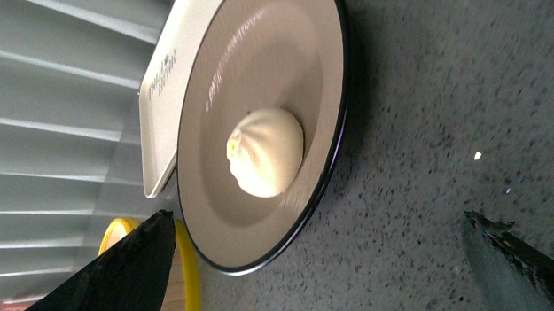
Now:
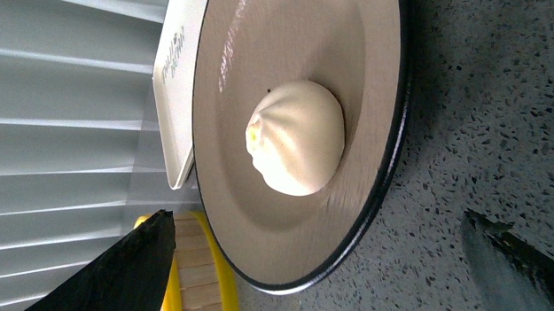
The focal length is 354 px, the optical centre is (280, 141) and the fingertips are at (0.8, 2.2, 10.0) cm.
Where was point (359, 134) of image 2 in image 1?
[311, 150]
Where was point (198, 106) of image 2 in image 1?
[186, 121]
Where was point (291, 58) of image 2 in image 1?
[268, 89]
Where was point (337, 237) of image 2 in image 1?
[290, 224]
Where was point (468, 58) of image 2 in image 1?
[395, 103]
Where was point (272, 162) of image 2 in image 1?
[246, 169]
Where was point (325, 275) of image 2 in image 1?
[278, 255]
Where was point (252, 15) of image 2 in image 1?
[240, 51]
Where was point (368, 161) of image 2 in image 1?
[315, 169]
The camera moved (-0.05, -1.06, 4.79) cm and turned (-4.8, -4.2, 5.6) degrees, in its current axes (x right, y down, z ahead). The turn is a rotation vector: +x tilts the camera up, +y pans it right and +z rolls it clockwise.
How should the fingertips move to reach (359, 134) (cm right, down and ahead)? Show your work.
Match in image 1: (311, 150)
Lens distortion: small
Without the rotation = (311, 150) rotated by (4.8, 4.2, -5.6) degrees = (337, 116)
Shift in x = 337 − 359 = -22 px
Pixels from centre = 337 − 280 = 57 px
Depth = (focal length × move right − pixels from centre × move ahead) ÷ shift = (354 × (-0.05) − 57 × 4.79) ÷ (-22) = (-17.7 − 273.03) ÷ (-22) = -290.73 ÷ (-22) = 13.2 cm
Right of the camera = (x − centre x) × depth ÷ focal length = (359 − 280) × 13.2 ÷ 354 = 2.9 cm
Down from the camera = (y − centre y) × depth ÷ focal length = (134 − 141) × 13.2 ÷ 354 = -0.3 cm
Offset = (right, down, depth) − fingertips = (2.9, -0.3, 13.2) − (0.8, 2.2, 10.0) = (2.1, -2.5, 3.2) cm
Between the fingers? no
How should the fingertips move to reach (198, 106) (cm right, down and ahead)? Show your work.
Match in image 1: (186, 121)
Lens distortion: small, but the parallax is too slight for a reliable depth
Estimated depth ≈ 29.2 cm
Right of the camera = (x − centre x) × depth ÷ focal length = (198 − 280) × 29.2 ÷ 354 = -6.8 cm
Down from the camera = (y − centre y) × depth ÷ focal length = (106 − 141) × 29.2 ÷ 354 = -2.9 cm
Offset = (right, down, depth) − fingertips = (-6.8, -2.9, 29.2) − (0.8, 2.2, 10.0) = (-7.6, -5.1, 19.2) cm
Between the fingers? no
